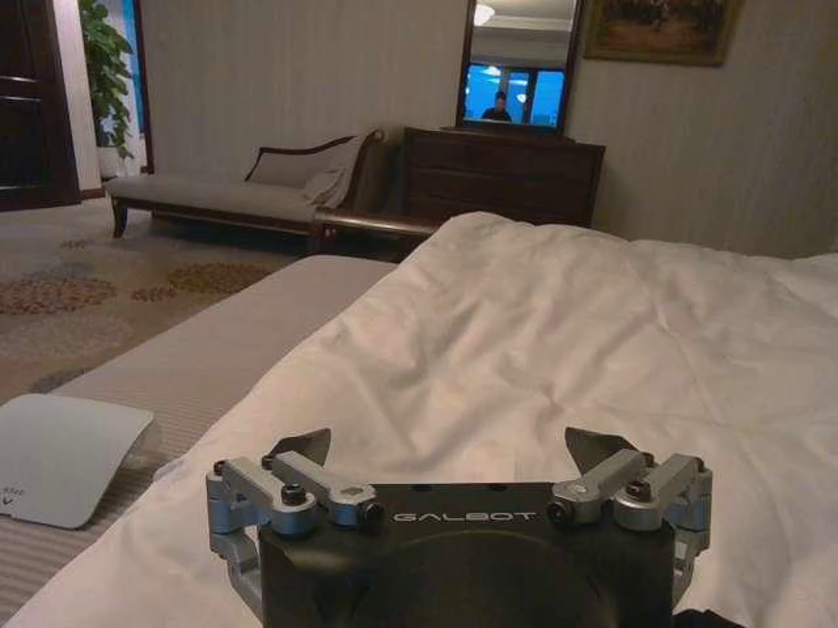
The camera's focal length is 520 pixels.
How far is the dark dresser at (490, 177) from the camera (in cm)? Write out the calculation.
Physical size ≈ 110.4 cm
Edges: (404, 174), (597, 182)
Size in pixels = √((597 − 404)² + (182 − 174)²) = 193 px
Distance = focal length × physical size / size in pixels = 520 × 110.4 / 193 = 297.5 cm
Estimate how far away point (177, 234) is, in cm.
348.9
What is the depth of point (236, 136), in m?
3.632
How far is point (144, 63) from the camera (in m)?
3.569
